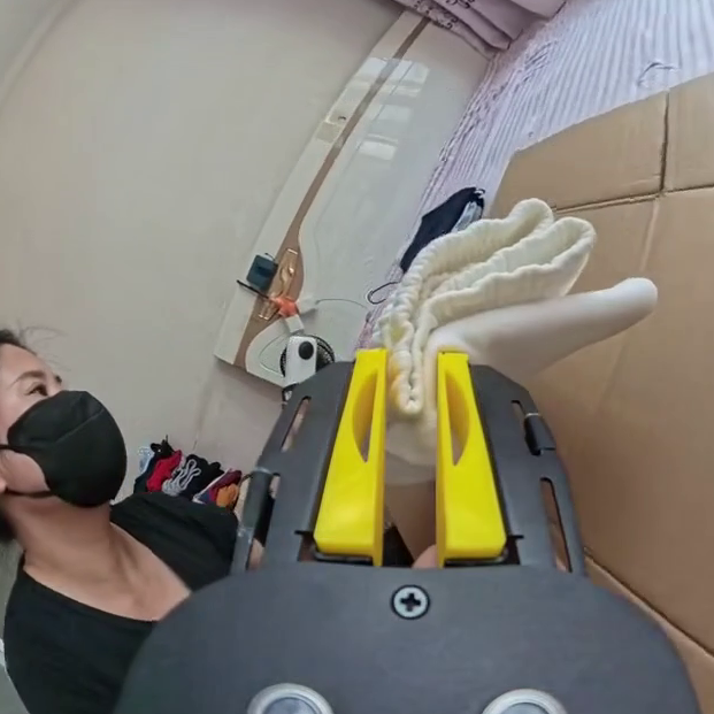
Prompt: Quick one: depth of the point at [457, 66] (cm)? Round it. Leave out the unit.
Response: 143

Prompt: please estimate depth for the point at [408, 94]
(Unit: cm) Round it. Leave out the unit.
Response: 146

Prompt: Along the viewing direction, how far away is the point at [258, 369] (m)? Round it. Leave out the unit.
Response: 1.61

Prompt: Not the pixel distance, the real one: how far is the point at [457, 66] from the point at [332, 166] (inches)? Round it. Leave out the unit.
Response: 42

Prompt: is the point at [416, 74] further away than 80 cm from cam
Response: Yes

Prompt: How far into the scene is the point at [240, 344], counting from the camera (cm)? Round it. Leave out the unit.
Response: 159

